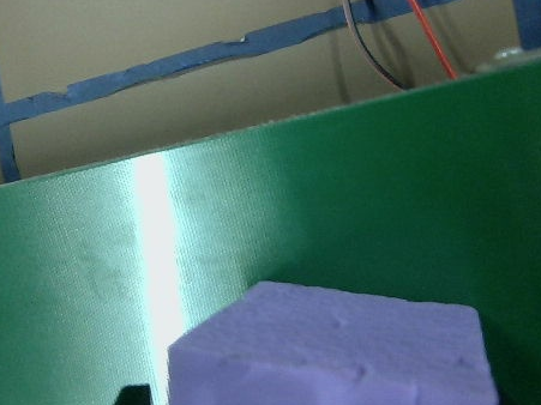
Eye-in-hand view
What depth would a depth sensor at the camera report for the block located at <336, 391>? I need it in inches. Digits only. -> 4.3
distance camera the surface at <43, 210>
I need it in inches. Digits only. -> 7.3
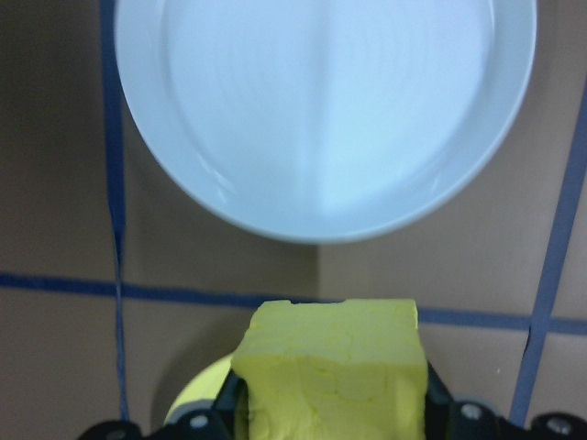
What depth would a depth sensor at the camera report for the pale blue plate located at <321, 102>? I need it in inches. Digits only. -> 8.7
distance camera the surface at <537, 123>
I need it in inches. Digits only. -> 8.5
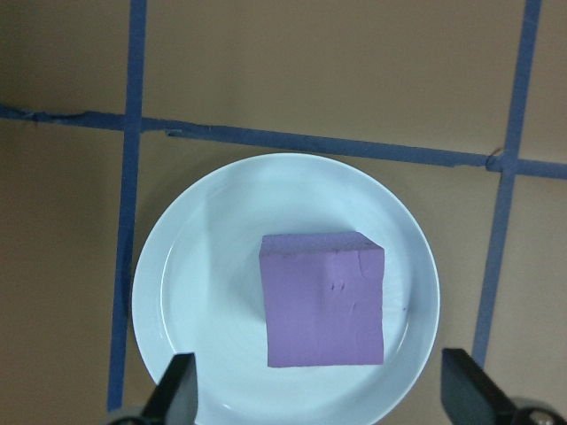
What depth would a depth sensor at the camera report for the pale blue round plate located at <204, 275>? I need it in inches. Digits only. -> 10.4
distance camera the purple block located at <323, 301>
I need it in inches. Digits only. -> 8.2
